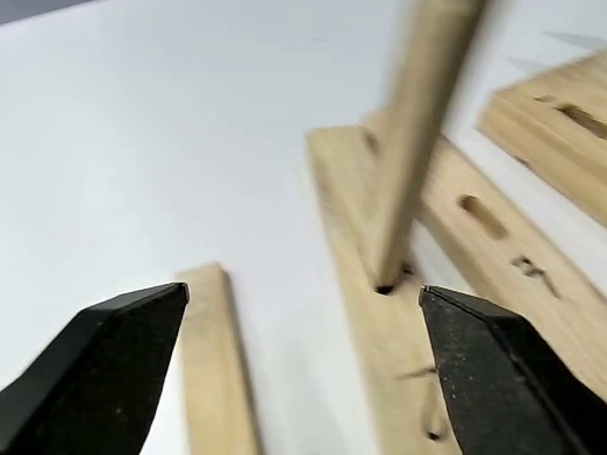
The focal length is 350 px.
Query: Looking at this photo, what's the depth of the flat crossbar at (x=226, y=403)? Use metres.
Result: I'd say 0.136 metres.
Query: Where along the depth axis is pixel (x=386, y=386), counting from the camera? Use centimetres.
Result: 12.9 centimetres, roughly.
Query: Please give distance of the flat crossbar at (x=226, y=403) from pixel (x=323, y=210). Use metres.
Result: It comes to 0.116 metres.
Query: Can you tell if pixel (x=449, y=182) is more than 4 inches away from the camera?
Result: Yes
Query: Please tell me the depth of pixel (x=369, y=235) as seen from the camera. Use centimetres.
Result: That's 15.3 centimetres.
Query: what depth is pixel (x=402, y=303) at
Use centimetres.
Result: Maybe 15.2 centimetres.
